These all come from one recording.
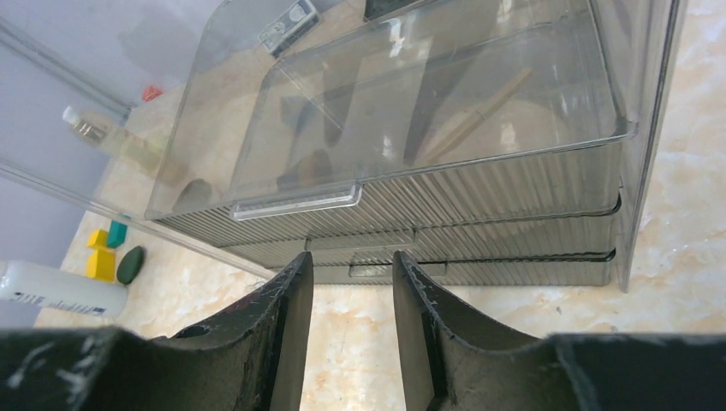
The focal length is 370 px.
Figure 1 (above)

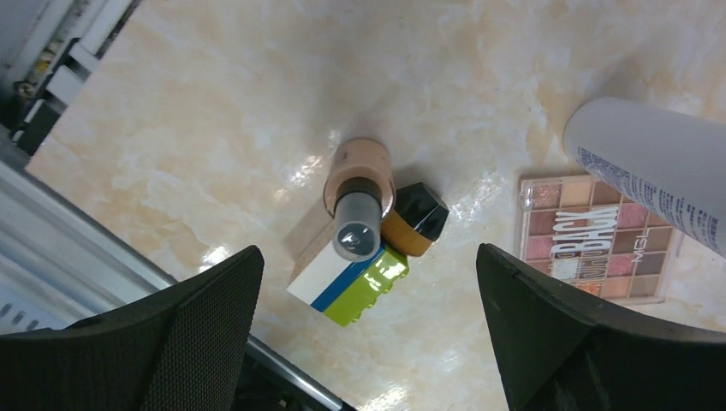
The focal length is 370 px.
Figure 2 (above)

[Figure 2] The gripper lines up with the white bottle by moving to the right.
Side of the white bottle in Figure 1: left.
